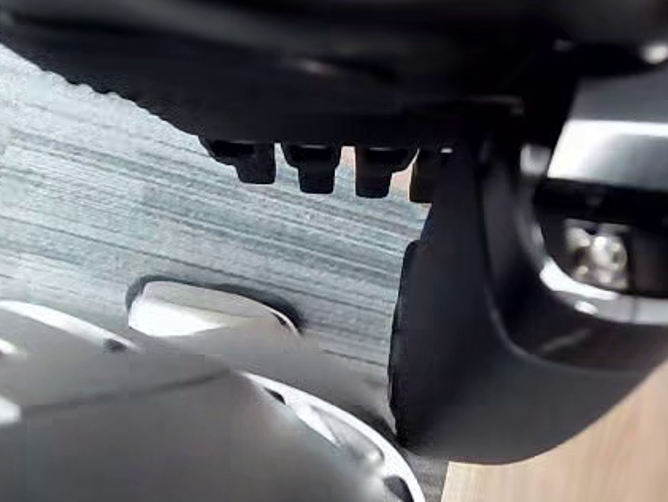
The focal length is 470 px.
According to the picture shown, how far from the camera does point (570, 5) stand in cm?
4.0

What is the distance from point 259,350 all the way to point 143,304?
44.2cm

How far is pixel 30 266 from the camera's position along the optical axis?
551 mm

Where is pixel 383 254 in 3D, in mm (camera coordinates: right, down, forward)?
(63, 5, 601)

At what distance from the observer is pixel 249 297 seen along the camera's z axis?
0.58 meters

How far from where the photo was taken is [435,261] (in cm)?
6.3

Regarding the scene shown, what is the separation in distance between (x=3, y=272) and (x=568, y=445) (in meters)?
0.68

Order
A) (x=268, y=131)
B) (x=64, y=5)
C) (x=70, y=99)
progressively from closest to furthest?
1. (x=64, y=5)
2. (x=268, y=131)
3. (x=70, y=99)

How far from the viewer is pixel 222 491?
6.2 cm

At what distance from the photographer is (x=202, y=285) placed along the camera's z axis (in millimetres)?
574

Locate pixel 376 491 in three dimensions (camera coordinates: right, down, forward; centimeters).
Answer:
(0.7, 4.1, 8.1)

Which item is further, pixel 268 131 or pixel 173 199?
pixel 173 199

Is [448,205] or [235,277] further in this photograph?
[235,277]

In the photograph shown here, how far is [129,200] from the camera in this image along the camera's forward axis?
0.57 m

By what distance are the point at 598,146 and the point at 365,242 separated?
554 mm

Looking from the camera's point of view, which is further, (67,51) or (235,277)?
(235,277)

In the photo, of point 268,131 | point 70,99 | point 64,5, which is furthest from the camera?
point 70,99

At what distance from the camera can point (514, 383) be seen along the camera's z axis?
5.5cm

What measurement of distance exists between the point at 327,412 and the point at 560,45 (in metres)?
0.09

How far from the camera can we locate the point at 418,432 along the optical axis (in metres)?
0.08

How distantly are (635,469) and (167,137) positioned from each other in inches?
26.97

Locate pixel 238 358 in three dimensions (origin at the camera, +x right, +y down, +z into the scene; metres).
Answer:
(-0.026, 0.029, 0.131)
